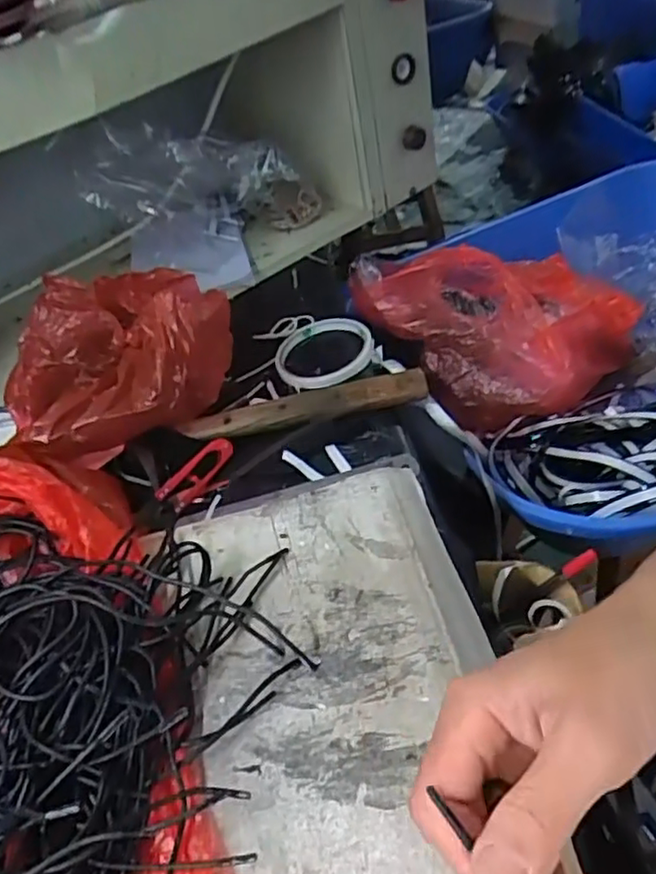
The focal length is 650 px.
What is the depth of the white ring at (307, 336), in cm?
56.9
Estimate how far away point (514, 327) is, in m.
0.672
